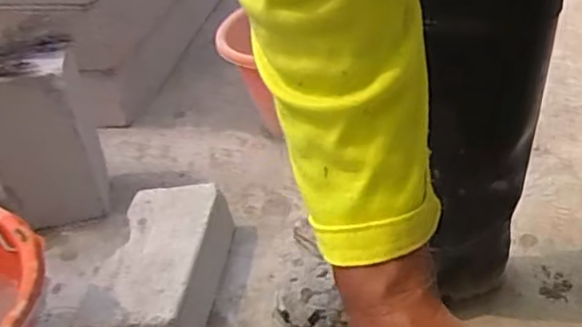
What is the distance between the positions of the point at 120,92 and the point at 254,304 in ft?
1.515

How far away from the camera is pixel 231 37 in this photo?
2.835 ft

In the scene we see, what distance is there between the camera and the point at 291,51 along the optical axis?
28.0 cm

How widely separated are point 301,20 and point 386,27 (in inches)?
1.59

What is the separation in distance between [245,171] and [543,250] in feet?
1.311

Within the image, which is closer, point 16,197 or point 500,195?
point 500,195

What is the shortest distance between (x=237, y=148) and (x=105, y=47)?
9.47 inches

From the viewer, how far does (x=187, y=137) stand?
0.964 m

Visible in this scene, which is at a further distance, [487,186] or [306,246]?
[306,246]

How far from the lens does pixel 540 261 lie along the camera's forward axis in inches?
26.43

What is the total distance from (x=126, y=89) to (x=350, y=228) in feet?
2.541

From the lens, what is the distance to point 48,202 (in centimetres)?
79.4

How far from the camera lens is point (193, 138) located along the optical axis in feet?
3.136

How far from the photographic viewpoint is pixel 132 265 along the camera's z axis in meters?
0.658

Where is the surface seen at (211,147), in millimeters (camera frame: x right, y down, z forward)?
(-111, -23, 924)

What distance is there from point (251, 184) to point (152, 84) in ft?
1.112

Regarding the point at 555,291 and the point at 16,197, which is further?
the point at 16,197

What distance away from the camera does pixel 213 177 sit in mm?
871

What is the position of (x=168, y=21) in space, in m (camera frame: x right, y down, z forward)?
(-0.210, -0.248, 1.125)

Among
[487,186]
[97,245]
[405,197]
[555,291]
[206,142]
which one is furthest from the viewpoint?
[206,142]

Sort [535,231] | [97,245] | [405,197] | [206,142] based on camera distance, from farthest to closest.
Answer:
[206,142], [97,245], [535,231], [405,197]

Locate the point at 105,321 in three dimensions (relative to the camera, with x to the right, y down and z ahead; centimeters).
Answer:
(-16.3, 14.1, 60.2)

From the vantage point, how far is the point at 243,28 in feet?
2.870
